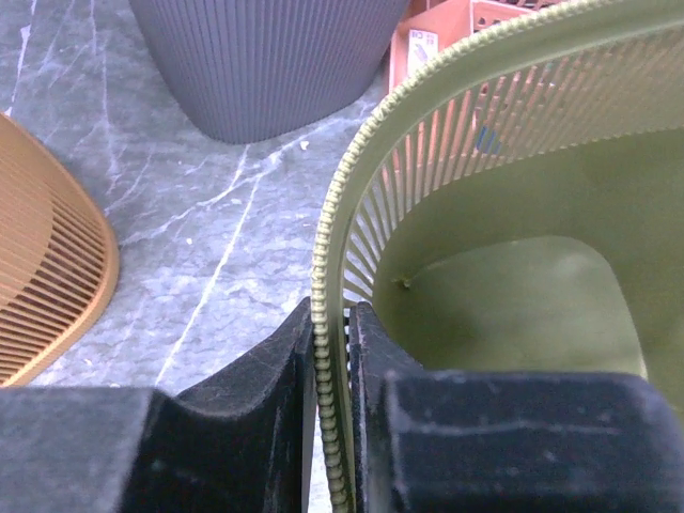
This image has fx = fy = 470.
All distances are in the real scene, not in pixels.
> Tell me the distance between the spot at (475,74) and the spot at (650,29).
5.7 centimeters.
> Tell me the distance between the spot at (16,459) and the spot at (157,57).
39.7 centimeters.
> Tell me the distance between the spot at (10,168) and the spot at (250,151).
21.2 centimeters.
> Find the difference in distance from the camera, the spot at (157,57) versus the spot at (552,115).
19.6 centimeters.
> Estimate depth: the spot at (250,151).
43.7 centimeters.
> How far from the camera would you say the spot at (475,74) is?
14.5 centimeters.
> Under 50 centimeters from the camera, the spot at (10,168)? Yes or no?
Yes.
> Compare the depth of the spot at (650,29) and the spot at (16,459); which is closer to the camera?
The spot at (16,459).
